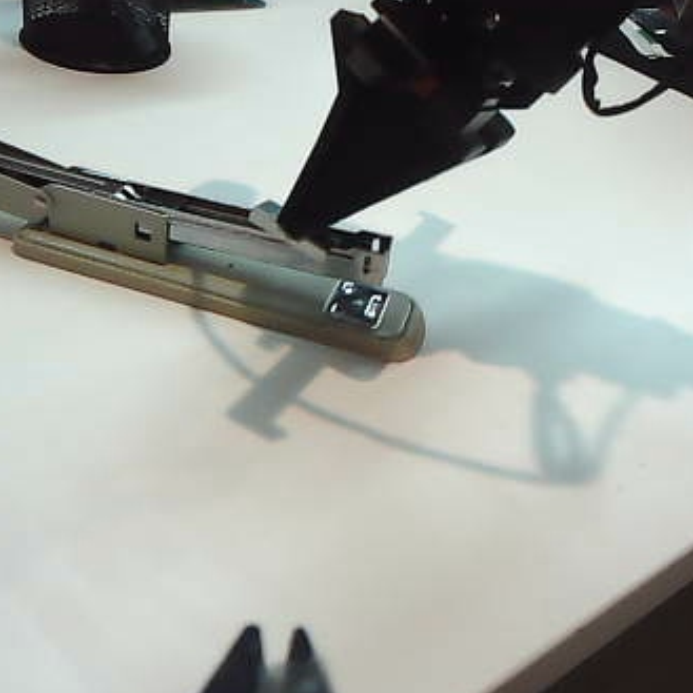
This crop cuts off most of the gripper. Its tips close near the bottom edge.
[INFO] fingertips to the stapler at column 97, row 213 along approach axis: 267 mm
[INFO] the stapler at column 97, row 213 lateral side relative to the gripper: left
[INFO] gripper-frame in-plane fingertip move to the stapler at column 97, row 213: left by 96 mm; down by 76 mm
